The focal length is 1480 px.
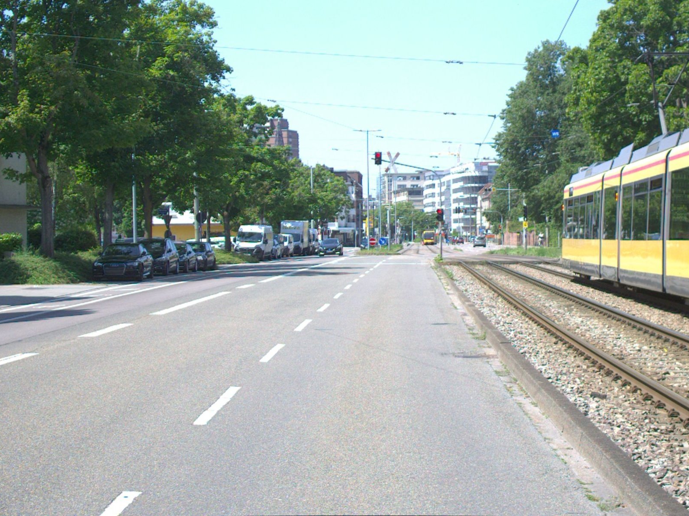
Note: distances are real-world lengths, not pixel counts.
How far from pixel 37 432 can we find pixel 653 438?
4.67 m

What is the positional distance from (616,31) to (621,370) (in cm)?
6081

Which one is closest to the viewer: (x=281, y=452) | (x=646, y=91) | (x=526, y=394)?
(x=281, y=452)

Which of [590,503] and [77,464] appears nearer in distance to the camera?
[590,503]

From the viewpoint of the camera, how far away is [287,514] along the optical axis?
26.7 ft

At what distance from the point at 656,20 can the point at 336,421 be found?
6475 cm

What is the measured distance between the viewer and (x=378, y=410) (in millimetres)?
13159

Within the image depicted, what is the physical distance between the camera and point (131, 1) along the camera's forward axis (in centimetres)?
5638

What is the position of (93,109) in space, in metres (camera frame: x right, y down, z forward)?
(-9.78, -5.75, 57.50)

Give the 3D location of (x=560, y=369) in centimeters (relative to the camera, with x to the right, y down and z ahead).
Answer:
(238, 123, 1628)

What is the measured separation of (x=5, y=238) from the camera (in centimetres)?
6033

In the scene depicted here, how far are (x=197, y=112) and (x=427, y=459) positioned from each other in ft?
193

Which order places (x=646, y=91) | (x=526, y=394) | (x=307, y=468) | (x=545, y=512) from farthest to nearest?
(x=646, y=91), (x=526, y=394), (x=307, y=468), (x=545, y=512)

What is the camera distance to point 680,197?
89.7ft

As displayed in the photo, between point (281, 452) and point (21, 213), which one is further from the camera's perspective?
point (21, 213)

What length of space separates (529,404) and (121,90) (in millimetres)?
44501

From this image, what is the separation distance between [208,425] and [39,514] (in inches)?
147

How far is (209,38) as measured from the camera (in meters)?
66.0

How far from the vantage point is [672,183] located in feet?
95.7

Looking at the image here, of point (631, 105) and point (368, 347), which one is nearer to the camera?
point (368, 347)

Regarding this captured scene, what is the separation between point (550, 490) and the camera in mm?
9019

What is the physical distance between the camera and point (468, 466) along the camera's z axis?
9830mm

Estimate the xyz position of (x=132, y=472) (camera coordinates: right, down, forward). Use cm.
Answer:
(-137, 138, 956)
